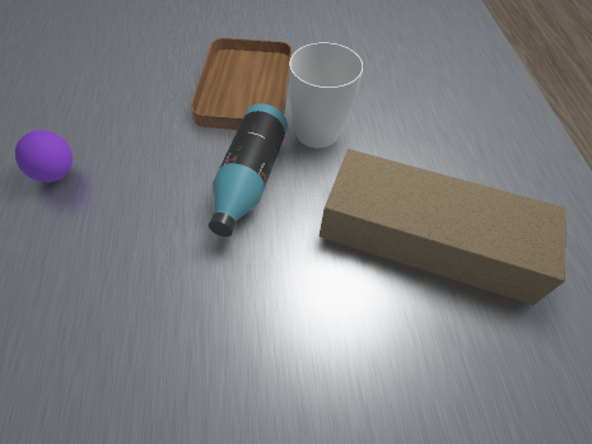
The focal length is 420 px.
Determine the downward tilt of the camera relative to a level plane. 54 degrees
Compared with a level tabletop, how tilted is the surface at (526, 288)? 90 degrees
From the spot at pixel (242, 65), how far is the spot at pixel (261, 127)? 23cm
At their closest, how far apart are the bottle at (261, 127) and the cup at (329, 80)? 1cm
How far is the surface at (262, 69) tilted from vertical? 90 degrees
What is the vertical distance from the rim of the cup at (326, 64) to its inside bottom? 11cm
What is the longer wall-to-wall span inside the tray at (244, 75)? 19cm
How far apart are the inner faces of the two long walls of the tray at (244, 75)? 13cm
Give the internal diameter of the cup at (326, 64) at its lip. 9cm
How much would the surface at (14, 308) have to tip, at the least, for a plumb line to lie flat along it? 90 degrees
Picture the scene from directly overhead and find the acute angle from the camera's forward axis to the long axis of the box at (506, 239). 75 degrees
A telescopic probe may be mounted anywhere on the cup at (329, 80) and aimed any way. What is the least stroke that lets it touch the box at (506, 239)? 5cm
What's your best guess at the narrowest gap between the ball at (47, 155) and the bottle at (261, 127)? 19cm
